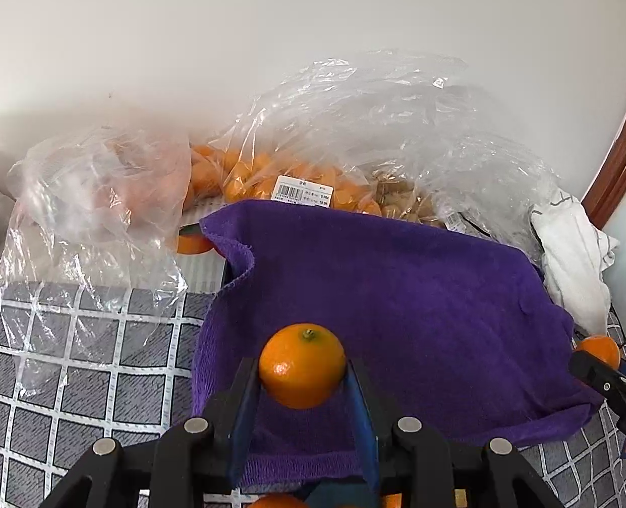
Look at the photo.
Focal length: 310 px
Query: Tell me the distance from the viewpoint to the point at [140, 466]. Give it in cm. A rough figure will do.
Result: 6 cm
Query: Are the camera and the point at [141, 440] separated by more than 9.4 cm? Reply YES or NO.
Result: YES
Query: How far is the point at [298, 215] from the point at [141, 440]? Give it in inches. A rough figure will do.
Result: 8 in
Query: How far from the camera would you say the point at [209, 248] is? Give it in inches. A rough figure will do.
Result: 11 in
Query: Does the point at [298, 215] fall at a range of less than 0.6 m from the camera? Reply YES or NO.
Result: YES
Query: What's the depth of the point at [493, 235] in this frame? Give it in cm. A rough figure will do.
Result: 34 cm
